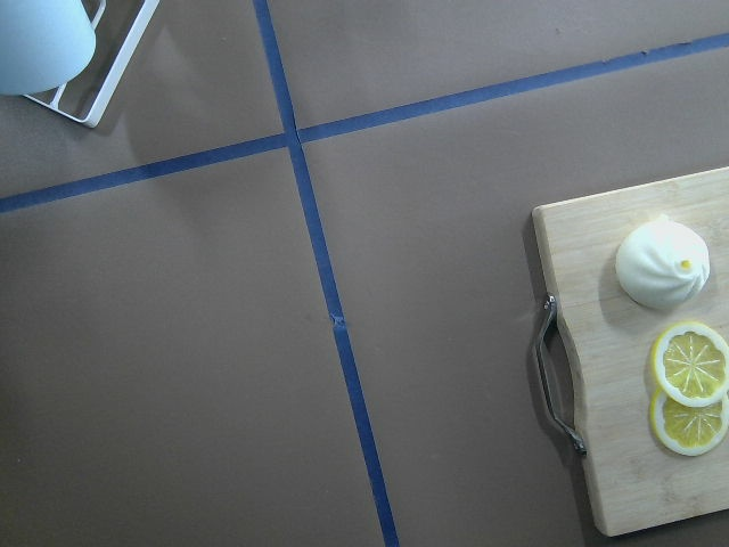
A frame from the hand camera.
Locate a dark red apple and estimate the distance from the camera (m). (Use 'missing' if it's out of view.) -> missing
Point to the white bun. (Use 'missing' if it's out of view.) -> (x=663, y=262)
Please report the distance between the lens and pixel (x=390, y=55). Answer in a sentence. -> The camera is separated from pixel (x=390, y=55) by 0.382 m.
